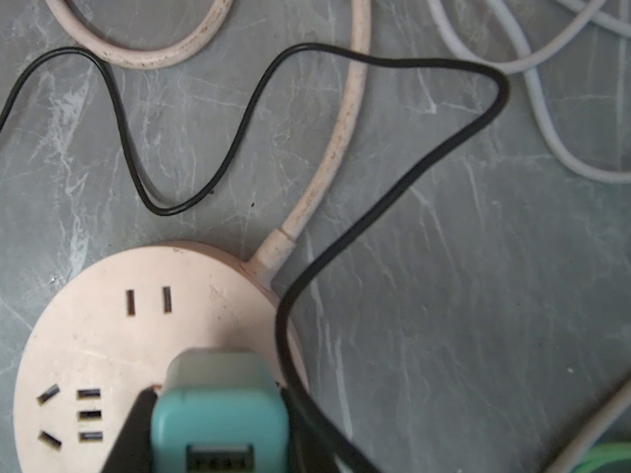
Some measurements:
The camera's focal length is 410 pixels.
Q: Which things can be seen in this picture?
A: There is a round pale pink power socket, a teal plug, and several black, pink, white and green cables.
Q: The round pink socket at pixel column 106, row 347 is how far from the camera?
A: 13.1 centimeters.
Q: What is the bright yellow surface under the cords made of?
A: The surface isn't yellow; it is grey with pale, marble-like streaks.
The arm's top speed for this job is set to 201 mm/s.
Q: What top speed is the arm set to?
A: 201 mm/s
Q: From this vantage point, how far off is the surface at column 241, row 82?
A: Close to 16.2 centimeters.
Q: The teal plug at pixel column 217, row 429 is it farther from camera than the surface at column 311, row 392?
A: no
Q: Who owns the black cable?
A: The photo can't tell us that.
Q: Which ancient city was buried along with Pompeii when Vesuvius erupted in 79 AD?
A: Herculaneum
